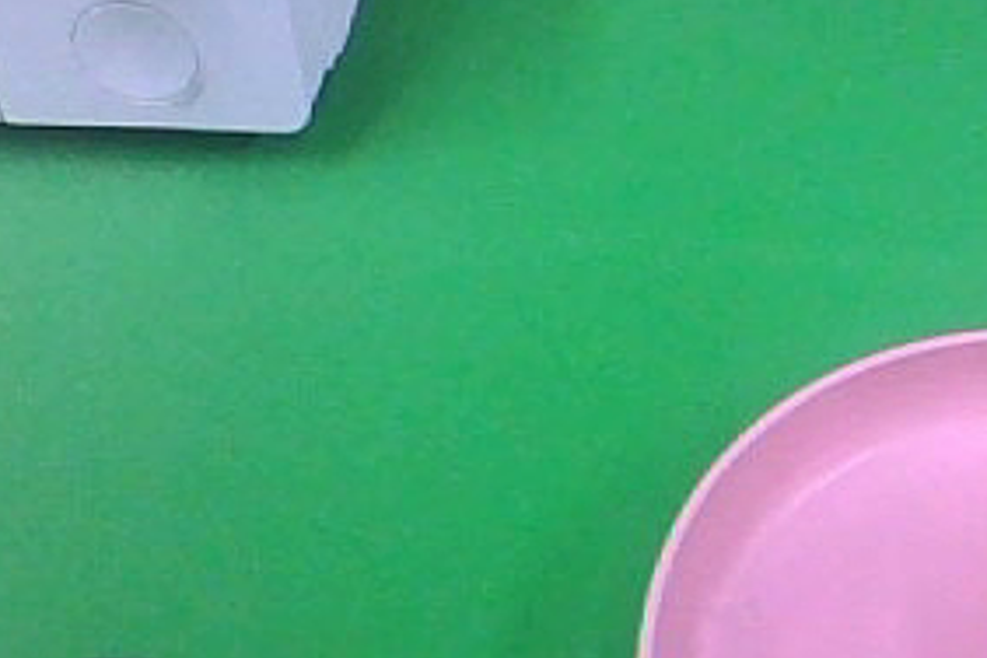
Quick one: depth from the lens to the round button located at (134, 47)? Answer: 50.9 cm.
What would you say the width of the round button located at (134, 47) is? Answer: 3.6 cm.
